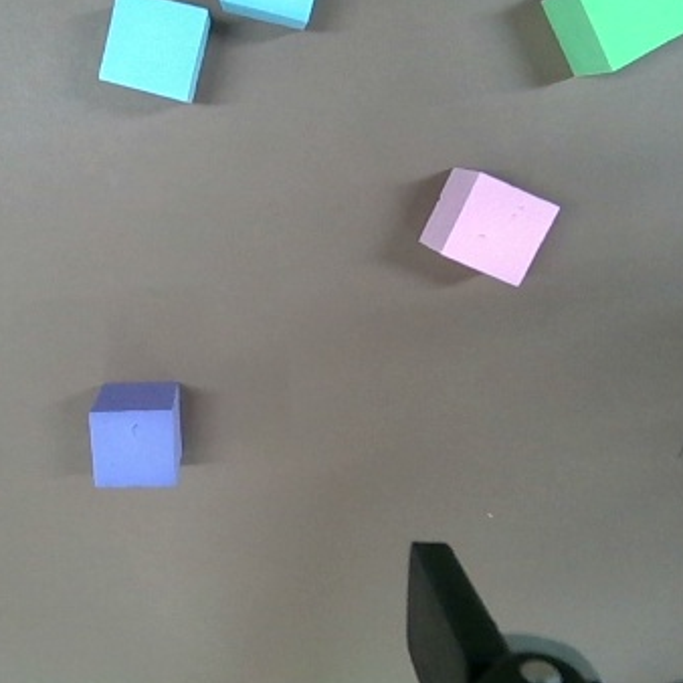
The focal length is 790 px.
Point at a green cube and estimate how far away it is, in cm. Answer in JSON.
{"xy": [627, 9], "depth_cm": 49.2}
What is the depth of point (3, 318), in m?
0.609
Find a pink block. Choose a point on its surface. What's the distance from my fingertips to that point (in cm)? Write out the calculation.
Where the fingertips would meet: pixel (177, 587), depth ≈ 16.4 cm
Pink block: pixel (488, 223), depth ≈ 52.2 cm
Ahead = object depth − fingertip depth = 52.2 − 16.4 = 35.8 cm
Right of the fingertips ≈ 18.5 cm
Down from the fingertips ≈ -10.8 cm
Total distance = √(ahead² + right² + down²) = √(35.8² + 18.5² + (-10.8)²) = 41.7 cm
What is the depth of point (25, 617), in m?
0.665
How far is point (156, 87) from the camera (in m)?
0.511
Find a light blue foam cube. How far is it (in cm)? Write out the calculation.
Position in the image: (136, 443)
Opposite edges: (135, 384), (135, 485)
Size in the image = 485 − 384 = 101 px
Physical size ≈ 7.5 cm
Distance from the camera = focal length × physical size / size in the image = 790 × 7.5 / 101 = 58.7 cm
